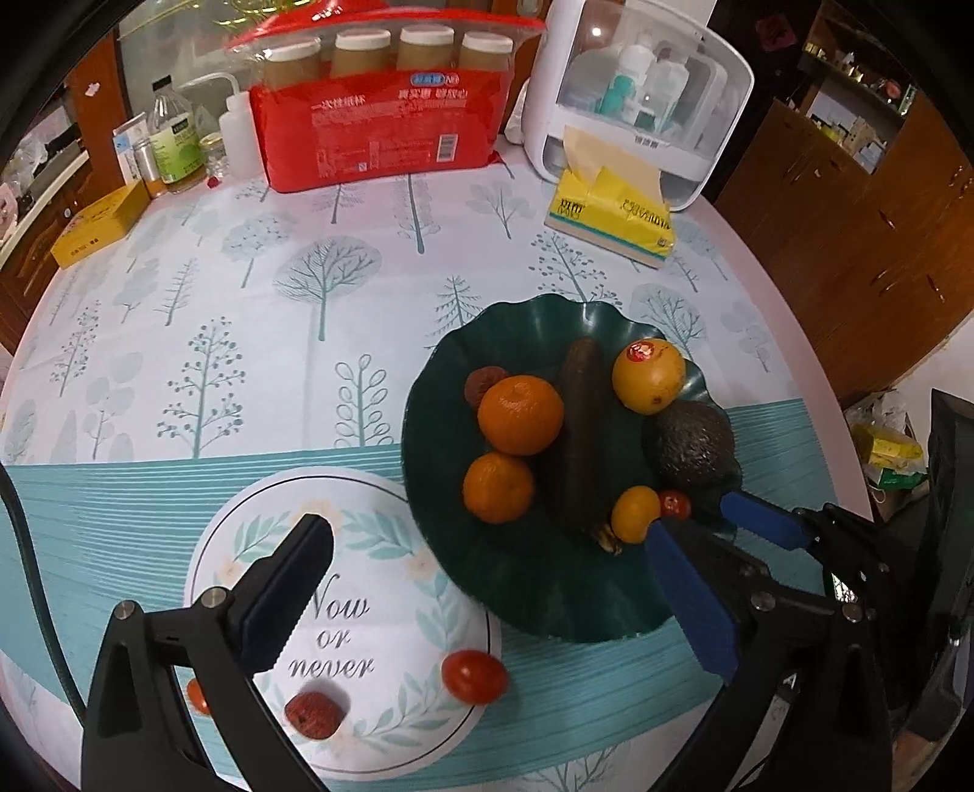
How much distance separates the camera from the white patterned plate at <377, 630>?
~180 mm
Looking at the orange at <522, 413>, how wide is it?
~44 mm
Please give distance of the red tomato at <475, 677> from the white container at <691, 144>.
~573 mm
